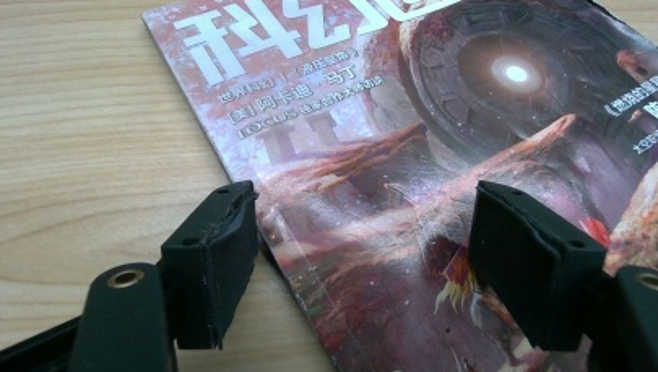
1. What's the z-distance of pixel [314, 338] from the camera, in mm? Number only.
94
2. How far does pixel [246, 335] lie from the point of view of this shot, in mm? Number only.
100
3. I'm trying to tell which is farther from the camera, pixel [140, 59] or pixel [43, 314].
pixel [140, 59]
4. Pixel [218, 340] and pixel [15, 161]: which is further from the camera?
pixel [15, 161]
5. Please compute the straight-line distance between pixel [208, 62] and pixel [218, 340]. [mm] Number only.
100
